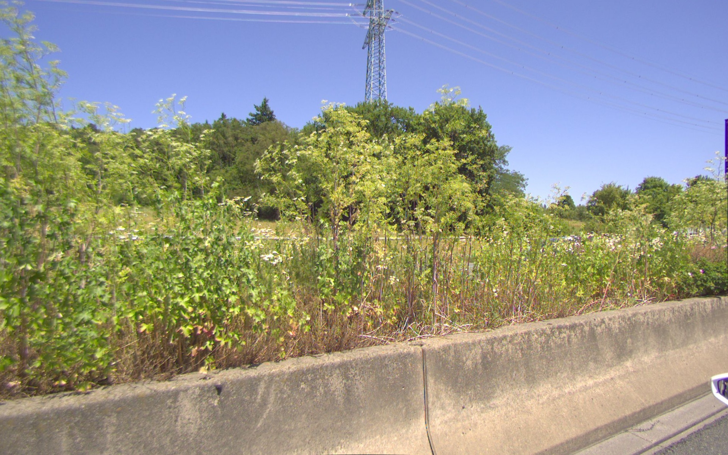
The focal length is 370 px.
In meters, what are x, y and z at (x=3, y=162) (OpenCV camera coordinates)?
(-1.76, -0.31, 1.81)

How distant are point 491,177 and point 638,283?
60.4 metres

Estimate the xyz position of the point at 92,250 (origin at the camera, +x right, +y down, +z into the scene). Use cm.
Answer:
(-147, 10, 200)

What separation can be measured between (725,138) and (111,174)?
12.1 m

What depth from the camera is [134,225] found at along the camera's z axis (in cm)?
237

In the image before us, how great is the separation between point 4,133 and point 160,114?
2.60ft

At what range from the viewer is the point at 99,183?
212 centimetres

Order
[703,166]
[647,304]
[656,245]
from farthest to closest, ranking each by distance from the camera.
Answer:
[703,166] → [656,245] → [647,304]

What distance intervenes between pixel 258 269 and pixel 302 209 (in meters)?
0.55

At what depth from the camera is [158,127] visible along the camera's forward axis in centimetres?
239

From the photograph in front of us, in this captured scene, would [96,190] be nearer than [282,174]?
Yes

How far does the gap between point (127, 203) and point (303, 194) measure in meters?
1.33

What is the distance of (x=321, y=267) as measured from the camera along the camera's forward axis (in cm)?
255

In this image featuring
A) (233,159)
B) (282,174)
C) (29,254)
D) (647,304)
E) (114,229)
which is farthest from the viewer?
(233,159)

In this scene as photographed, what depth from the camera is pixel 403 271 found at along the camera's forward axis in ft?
9.64

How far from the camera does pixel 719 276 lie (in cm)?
451

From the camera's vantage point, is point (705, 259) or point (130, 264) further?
point (705, 259)

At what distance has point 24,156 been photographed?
1813 mm

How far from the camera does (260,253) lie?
2.80 m

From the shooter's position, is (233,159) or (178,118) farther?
(233,159)

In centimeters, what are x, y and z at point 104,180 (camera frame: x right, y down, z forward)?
(-149, -27, 212)

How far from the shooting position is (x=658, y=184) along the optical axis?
67040 mm

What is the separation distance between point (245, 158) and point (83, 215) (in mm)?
61605
